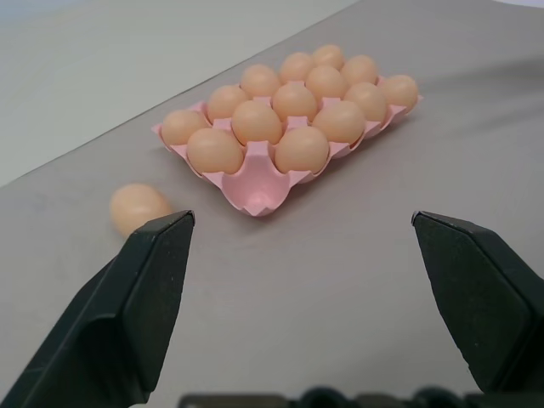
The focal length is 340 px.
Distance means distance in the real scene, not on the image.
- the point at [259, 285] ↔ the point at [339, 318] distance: 52 millimetres
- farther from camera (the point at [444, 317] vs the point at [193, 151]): The point at [193, 151]
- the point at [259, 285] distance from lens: 210 millimetres
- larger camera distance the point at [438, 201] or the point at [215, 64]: The point at [215, 64]
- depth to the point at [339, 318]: 195 millimetres
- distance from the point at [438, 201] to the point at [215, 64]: 302 millimetres
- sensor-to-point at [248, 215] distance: 252 millimetres
